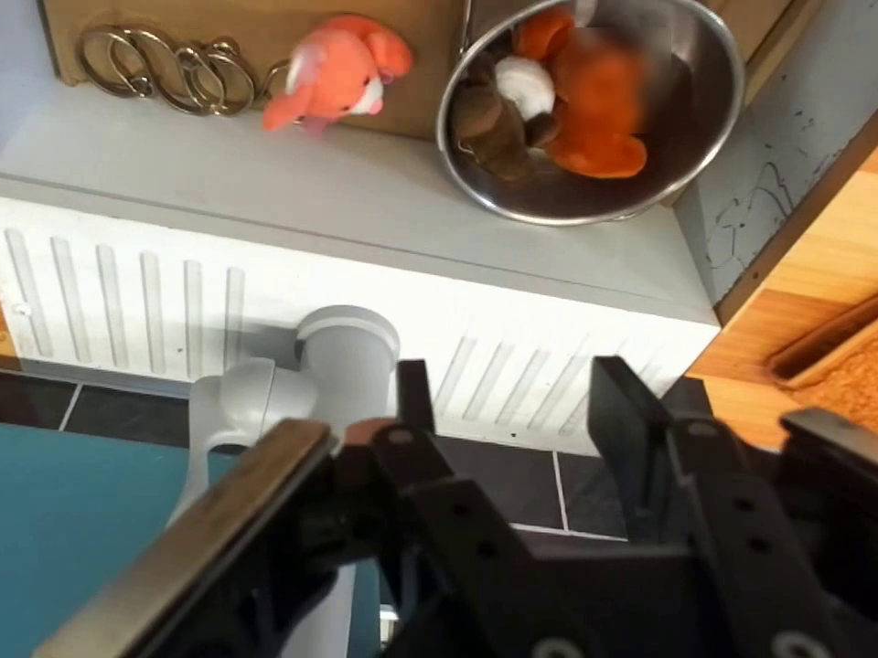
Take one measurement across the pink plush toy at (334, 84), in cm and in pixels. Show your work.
Actual size ≈ 4.4 cm
Endpoints: (292, 53), (375, 114)
Apparent size = √((375 − 292)² + (114 − 53)²) = 103 px
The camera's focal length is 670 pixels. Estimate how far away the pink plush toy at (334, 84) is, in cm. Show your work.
Distance from the camera = focal length × actual size / apparent size = 670 × 4.4 / 103 = 28.6 cm
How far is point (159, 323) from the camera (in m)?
0.31
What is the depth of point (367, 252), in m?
0.28
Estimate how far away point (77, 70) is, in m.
0.31
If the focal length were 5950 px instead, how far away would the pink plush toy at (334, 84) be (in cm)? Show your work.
Distance from the camera = focal length × actual size / apparent size = 5950 × 4.4 / 103 = 254.2 cm
